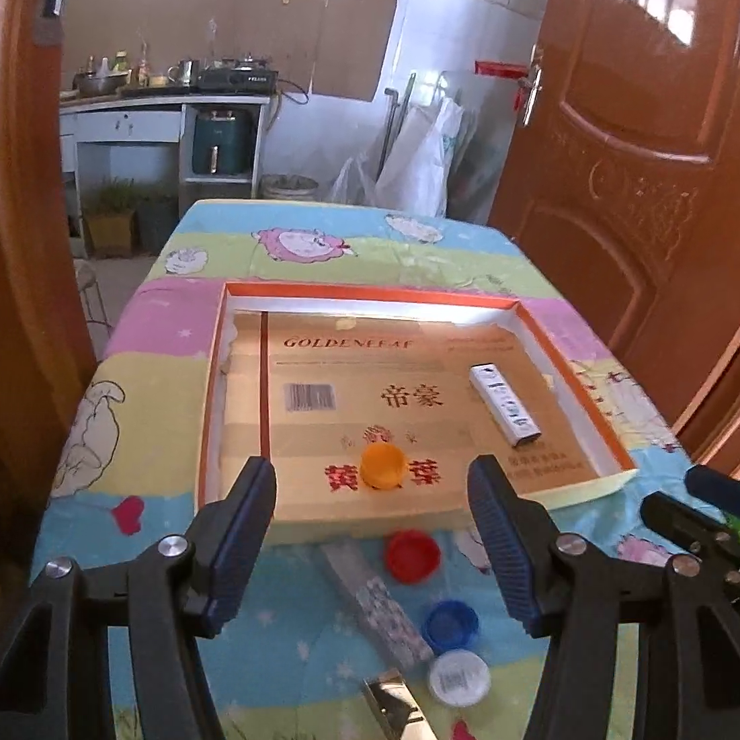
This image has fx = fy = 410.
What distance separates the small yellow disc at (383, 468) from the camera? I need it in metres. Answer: 0.254 m
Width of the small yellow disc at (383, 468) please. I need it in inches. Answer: 1.2 in
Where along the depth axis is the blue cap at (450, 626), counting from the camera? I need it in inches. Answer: 7.3 in
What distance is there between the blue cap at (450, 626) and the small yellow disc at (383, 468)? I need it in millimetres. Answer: 107 mm
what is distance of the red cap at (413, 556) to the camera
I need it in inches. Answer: 8.3 in
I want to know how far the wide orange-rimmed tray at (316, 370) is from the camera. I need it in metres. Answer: 0.322 m
